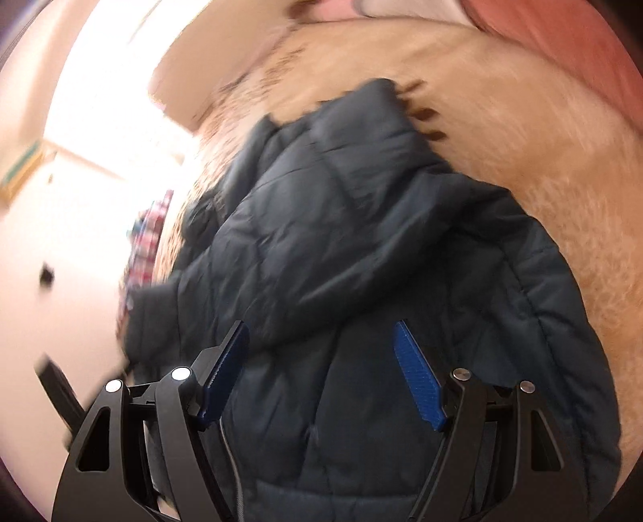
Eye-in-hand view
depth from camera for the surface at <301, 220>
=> 16.2 cm
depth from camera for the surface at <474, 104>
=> 14.0 cm
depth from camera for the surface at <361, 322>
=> 13.2 cm
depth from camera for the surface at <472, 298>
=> 10.1 cm
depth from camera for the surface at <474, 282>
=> 10.2 cm
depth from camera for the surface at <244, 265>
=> 19.9 cm
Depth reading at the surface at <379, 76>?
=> 22.9 cm
